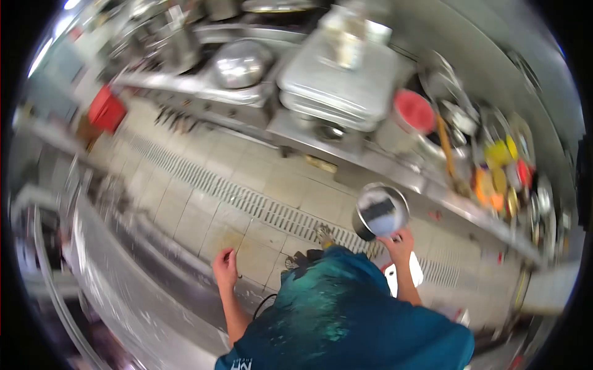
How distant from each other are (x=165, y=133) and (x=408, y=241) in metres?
2.117

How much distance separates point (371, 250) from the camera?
134.4cm

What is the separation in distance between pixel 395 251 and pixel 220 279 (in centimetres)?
48.5

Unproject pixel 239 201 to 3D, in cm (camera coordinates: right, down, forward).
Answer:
(-48.2, 15.2, 145.1)

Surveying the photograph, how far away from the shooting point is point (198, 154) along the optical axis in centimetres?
153.5

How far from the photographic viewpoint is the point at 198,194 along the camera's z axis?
4.851ft

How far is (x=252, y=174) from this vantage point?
148.1cm

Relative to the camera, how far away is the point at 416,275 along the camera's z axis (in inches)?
36.71

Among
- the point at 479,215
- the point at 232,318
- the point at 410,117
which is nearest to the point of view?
the point at 232,318

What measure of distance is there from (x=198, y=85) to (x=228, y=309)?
0.914 meters

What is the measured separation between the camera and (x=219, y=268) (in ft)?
1.437

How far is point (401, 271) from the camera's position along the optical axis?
42.9 cm

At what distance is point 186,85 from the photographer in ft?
2.440

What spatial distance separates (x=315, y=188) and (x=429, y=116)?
1.034 metres

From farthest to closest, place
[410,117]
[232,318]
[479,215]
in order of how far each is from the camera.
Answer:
[479,215] > [410,117] > [232,318]

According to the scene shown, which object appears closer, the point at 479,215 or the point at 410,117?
the point at 410,117

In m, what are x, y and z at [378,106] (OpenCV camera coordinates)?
(0.244, -0.240, 0.530)

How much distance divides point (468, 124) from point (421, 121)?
0.982 feet

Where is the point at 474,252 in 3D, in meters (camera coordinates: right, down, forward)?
(1.747, 0.701, 1.206)

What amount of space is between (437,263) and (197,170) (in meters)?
2.318

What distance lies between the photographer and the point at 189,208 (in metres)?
1.458

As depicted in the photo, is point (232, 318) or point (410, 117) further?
point (410, 117)
